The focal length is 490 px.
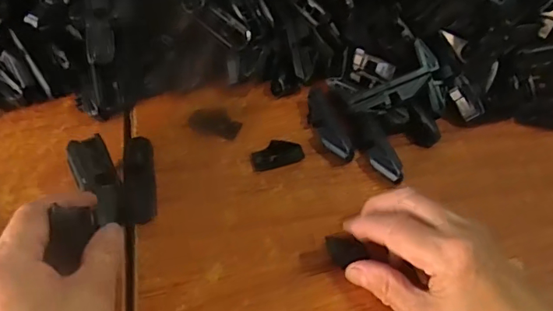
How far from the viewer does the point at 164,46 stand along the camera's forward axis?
43.7cm

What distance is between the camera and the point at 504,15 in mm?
435

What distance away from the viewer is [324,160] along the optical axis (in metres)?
0.405

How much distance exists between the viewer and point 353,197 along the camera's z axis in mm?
386

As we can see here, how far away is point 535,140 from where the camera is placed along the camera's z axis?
0.429 m

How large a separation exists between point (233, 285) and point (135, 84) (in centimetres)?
20.2

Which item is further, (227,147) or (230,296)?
(227,147)

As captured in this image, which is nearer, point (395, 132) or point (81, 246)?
point (81, 246)

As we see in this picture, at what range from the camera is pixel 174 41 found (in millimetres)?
439

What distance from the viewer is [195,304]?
33.1 cm

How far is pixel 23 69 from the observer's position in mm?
412

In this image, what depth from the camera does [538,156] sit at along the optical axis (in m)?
0.415

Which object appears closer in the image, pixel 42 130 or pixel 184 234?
pixel 184 234

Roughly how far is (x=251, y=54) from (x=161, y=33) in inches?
3.21

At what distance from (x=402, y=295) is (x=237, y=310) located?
0.355ft

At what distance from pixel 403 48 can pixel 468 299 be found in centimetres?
22.6

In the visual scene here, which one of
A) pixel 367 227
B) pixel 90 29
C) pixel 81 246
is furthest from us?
pixel 90 29

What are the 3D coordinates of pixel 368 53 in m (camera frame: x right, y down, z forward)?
(0.080, -0.089, 0.430)

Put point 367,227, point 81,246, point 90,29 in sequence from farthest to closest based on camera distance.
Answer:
point 90,29 → point 367,227 → point 81,246

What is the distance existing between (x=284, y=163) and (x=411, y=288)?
0.140m

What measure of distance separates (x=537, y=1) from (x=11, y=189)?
1.548 feet

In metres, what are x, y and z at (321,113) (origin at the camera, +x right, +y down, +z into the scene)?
(0.038, -0.036, 0.422)

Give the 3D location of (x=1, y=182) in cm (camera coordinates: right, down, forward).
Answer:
(-21.5, 2.1, 38.8)
